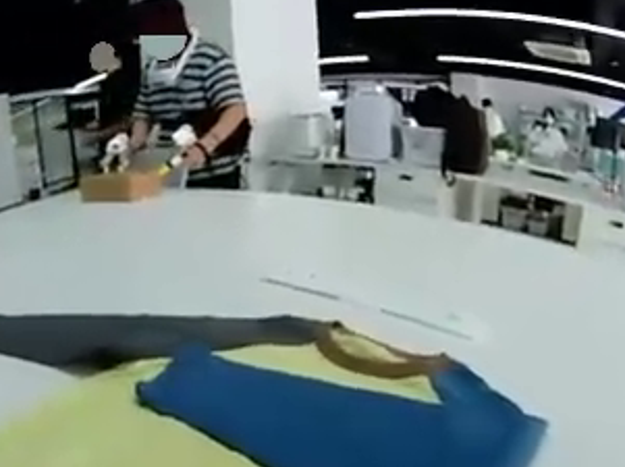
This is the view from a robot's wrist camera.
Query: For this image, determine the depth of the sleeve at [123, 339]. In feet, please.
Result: 1.3 feet.
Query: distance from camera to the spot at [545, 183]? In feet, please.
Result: 8.3 feet.
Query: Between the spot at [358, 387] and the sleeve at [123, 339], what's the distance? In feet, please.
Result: 0.8 feet.
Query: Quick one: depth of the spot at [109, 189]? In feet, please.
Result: 4.4 feet.
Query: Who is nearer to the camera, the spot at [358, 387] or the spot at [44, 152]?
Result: The spot at [358, 387].
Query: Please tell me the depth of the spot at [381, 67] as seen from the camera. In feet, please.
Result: 20.2 feet.
